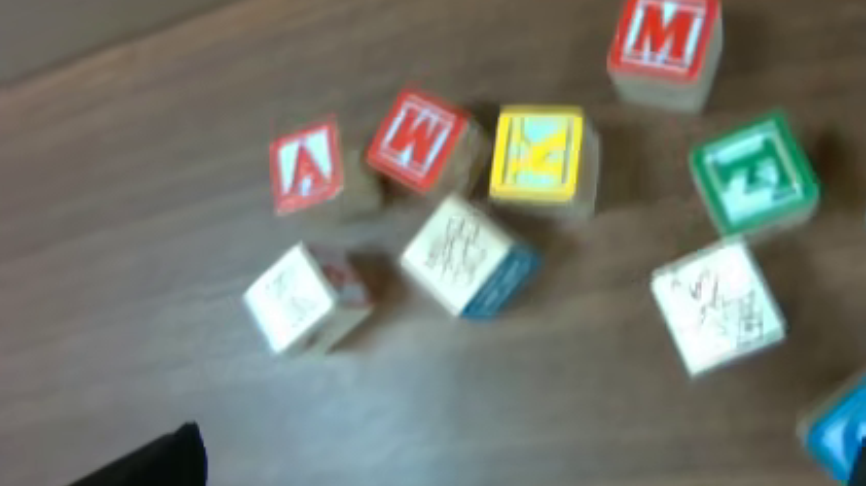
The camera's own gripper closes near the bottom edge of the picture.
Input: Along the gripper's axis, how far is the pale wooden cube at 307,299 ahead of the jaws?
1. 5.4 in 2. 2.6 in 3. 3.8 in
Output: 1
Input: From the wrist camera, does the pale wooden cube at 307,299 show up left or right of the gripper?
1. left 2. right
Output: 1
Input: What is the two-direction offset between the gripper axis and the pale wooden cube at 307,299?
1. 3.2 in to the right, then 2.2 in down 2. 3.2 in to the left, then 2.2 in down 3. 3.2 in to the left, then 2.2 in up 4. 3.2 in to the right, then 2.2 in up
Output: 2
